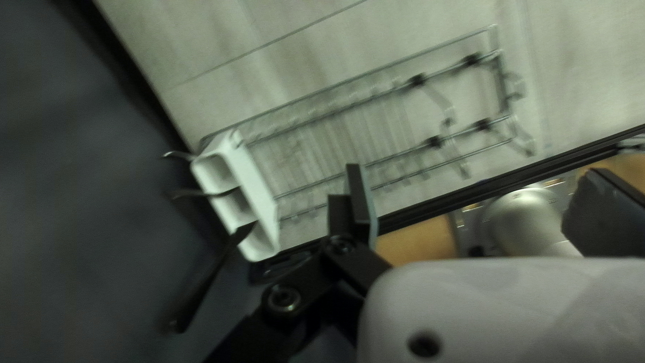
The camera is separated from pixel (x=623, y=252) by 4.8 inches.
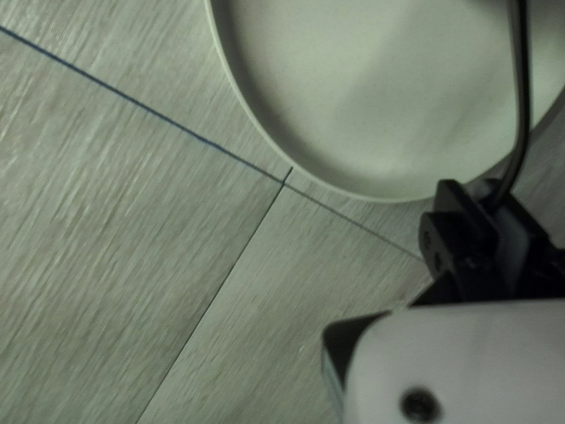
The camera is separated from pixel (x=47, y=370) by 9.6 inches.
